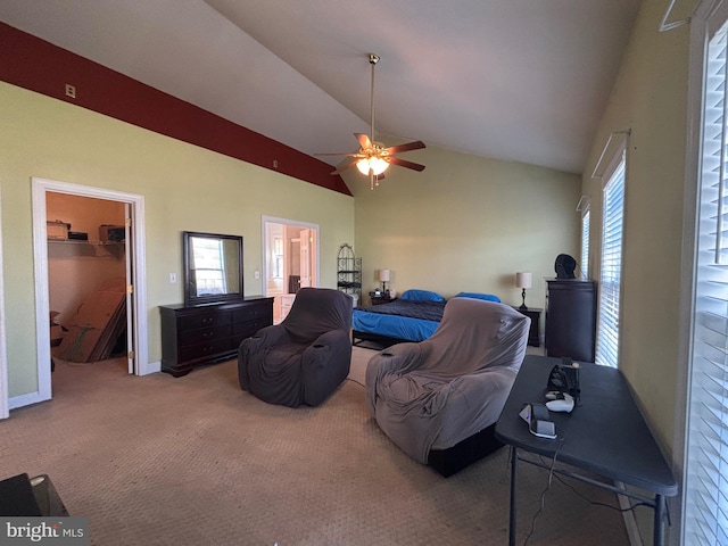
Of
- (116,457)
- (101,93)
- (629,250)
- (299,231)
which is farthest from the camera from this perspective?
(299,231)

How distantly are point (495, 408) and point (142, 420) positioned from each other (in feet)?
9.44

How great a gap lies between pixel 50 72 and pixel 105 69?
0.49m

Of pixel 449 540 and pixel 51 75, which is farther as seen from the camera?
pixel 51 75

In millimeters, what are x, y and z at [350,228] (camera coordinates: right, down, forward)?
(-293, -1007, 7188)

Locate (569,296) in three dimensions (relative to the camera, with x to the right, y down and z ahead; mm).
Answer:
(1719, 195, 2686)

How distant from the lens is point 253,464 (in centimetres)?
217

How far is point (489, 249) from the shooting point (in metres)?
5.78

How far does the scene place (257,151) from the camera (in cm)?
516

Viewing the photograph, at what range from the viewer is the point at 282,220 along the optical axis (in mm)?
5594

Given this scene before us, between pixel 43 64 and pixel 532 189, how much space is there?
250 inches

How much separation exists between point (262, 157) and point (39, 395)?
4.01m

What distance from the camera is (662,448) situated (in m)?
1.19

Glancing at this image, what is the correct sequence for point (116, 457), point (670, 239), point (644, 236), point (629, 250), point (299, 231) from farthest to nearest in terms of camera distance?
point (299, 231), point (116, 457), point (629, 250), point (644, 236), point (670, 239)

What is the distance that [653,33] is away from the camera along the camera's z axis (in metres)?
1.44

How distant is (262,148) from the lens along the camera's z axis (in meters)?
5.23

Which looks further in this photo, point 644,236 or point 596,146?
point 596,146

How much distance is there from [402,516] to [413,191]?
5658 millimetres

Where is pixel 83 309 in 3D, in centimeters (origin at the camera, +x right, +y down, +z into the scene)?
(-420, 55, 481)

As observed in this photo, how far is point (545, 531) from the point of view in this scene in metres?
1.65

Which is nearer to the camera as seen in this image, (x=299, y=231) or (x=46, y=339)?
(x=46, y=339)

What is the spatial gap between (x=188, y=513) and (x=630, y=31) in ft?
12.0

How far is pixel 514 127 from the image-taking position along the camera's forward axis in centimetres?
366
